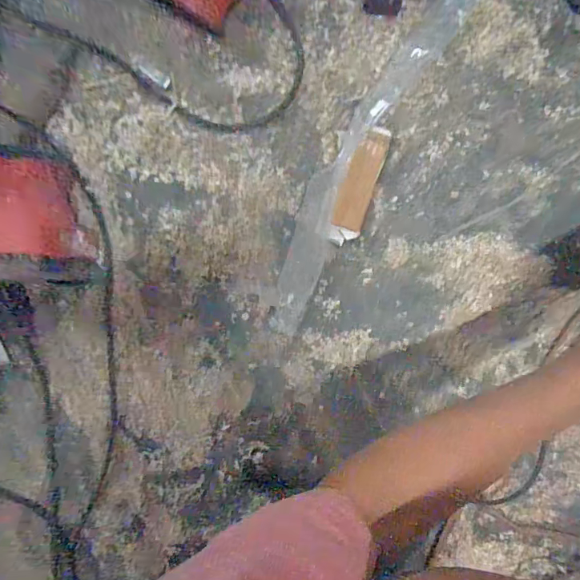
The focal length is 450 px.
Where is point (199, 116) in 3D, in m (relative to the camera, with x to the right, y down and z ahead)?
(-0.091, -0.187, 0.570)

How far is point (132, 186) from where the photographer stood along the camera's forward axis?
0.57 m

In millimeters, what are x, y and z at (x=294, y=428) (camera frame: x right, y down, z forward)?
(9, 174, 551)

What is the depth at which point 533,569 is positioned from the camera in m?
0.48

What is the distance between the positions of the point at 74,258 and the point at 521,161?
507mm

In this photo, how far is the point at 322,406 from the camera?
1.792 ft

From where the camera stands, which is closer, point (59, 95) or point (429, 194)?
point (429, 194)

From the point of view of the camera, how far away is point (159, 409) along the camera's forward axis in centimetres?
57.5

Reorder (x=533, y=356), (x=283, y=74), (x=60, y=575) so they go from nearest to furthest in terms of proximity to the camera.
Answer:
(x=533, y=356)
(x=283, y=74)
(x=60, y=575)

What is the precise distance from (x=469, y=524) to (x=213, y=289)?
0.43 metres

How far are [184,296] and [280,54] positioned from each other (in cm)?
28.8

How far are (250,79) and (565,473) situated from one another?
58.7 cm

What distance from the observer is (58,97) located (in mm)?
594

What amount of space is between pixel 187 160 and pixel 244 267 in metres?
0.13

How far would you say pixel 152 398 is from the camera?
1.887ft

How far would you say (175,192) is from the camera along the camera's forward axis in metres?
0.57

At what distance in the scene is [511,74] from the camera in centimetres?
48.5

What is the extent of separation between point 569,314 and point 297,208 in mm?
335

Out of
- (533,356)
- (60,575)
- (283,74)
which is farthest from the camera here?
(60,575)

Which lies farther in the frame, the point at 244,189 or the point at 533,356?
the point at 244,189

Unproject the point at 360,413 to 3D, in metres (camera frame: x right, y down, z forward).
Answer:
(0.089, 0.154, 0.533)

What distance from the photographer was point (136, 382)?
0.58 m
